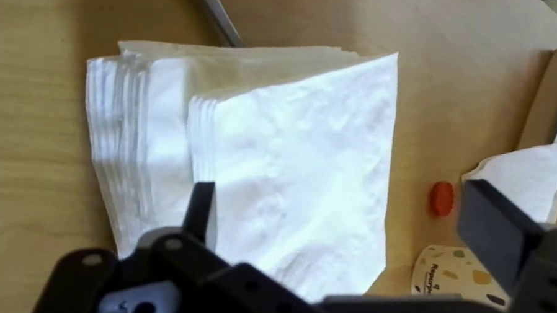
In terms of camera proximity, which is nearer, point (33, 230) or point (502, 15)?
point (33, 230)

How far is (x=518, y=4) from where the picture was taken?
1.698 ft

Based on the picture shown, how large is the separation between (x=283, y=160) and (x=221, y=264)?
0.396 ft

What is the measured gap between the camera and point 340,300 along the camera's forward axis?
10.0cm

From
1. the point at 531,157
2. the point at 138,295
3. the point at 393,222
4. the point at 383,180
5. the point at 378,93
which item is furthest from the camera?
the point at 531,157

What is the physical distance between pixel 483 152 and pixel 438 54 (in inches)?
5.09

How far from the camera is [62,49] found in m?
0.18

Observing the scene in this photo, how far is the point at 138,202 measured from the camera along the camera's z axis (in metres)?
0.19

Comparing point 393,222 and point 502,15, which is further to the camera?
point 502,15

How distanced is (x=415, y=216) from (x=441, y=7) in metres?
0.18

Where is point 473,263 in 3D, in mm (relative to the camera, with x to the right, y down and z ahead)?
(150, 82, 362)

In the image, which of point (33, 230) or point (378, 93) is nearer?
point (33, 230)

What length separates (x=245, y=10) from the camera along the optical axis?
245 mm

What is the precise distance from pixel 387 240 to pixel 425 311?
0.27m

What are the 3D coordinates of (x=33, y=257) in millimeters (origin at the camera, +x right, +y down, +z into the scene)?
(-97, 40, 176)

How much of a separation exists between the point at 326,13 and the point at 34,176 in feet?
0.65

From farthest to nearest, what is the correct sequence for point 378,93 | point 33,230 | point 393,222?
point 393,222
point 378,93
point 33,230

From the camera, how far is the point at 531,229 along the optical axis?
0.13 meters

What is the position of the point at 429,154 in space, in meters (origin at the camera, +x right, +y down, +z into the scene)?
(0.128, -0.002, 0.395)

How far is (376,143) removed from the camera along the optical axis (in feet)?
0.90

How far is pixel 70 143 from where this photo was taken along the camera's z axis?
18.3 cm

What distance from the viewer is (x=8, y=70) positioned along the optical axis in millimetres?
166

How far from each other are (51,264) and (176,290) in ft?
0.33
